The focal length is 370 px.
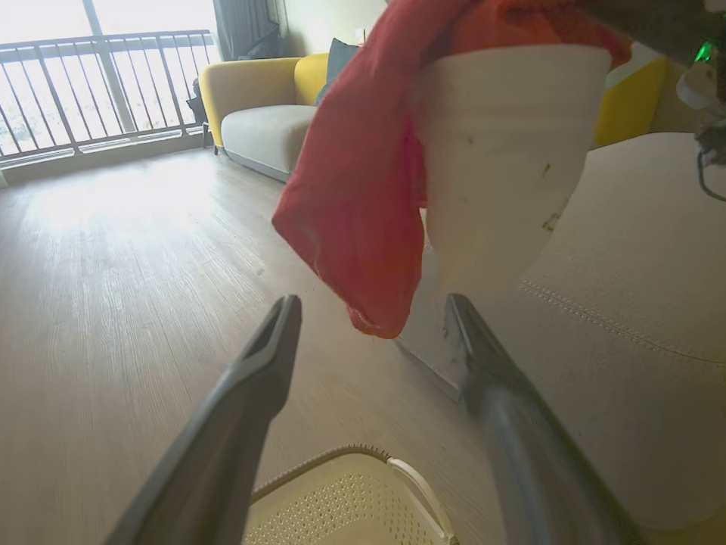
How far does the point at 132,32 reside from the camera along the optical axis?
2776mm

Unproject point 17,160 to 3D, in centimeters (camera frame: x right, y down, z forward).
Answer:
(-246.6, -80.0, 263.4)

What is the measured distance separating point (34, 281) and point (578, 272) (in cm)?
165.8

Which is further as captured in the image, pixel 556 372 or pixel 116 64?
pixel 116 64

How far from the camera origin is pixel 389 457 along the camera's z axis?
0.466 metres

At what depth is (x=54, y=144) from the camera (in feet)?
9.099

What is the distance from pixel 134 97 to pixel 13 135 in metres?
0.862

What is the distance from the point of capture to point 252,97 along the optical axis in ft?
8.191

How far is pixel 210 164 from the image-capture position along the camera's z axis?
2.533 meters

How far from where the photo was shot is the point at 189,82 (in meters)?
3.111

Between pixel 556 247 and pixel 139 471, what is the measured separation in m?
0.757

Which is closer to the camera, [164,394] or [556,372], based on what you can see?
[556,372]

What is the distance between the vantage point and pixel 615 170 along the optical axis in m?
0.679

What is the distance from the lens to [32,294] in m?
1.240

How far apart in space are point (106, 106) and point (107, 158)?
43.3cm

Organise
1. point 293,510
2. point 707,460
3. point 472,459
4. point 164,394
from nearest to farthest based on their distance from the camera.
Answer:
point 707,460 → point 293,510 → point 472,459 → point 164,394

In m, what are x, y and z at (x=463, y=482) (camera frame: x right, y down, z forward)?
(0.160, 0.334, 0.586)

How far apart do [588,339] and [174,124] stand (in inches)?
141.64

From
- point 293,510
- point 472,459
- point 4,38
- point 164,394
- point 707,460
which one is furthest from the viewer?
point 4,38

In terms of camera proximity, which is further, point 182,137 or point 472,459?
point 182,137

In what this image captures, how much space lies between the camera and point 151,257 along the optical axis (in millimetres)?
1388

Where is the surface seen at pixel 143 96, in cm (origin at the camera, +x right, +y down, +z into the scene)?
(-175.0, -140.3, 295.0)

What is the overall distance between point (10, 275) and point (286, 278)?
1.075 meters
